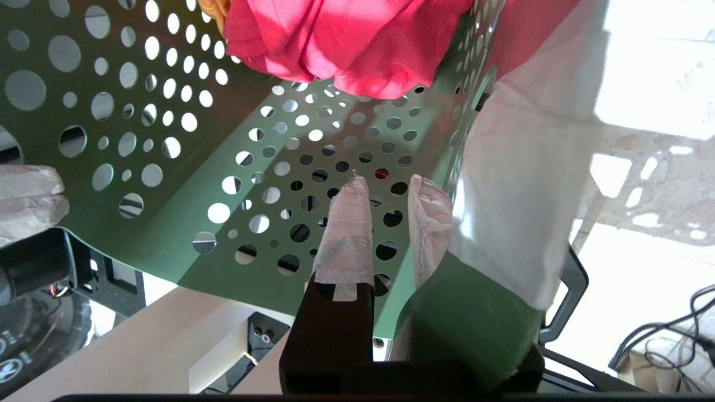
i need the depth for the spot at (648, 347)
Its depth is about 672 millimeters.

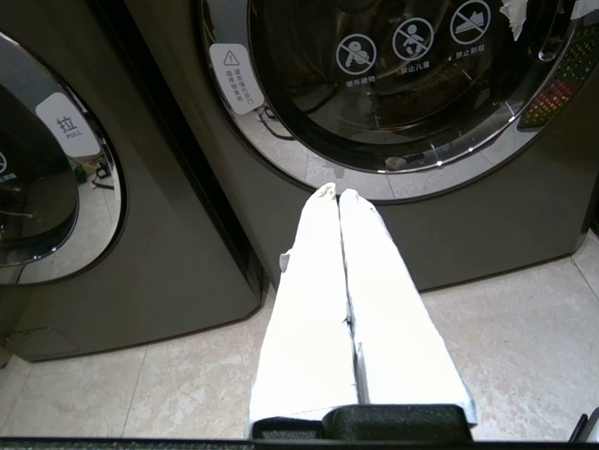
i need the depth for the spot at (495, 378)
Its depth is about 770 millimeters.

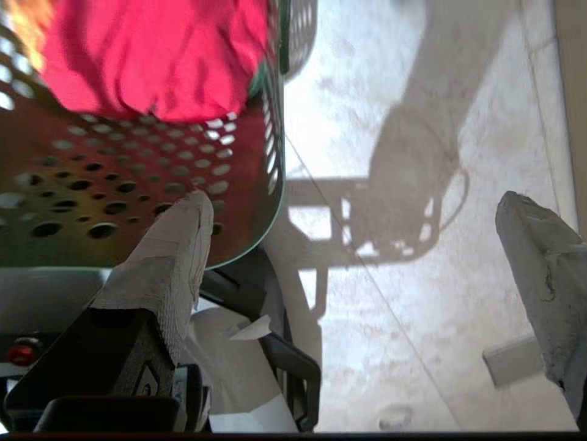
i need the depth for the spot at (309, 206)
Its depth is about 607 millimeters.

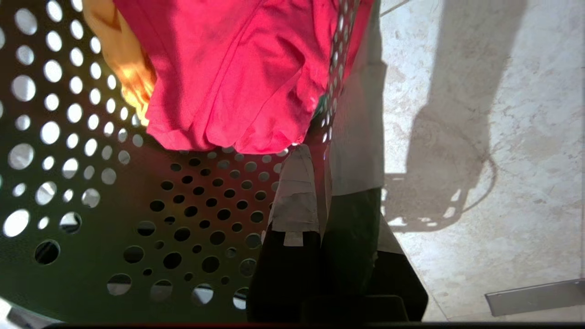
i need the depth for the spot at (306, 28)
Its depth is about 279 millimeters.

